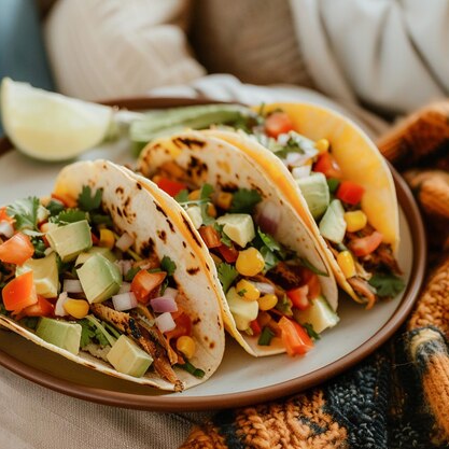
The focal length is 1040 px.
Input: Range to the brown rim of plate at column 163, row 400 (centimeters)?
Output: approx. 43.3 cm
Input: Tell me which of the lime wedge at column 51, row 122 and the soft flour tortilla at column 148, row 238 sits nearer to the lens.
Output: the soft flour tortilla
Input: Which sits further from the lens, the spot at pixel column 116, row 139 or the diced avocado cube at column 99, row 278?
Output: the spot at pixel column 116, row 139
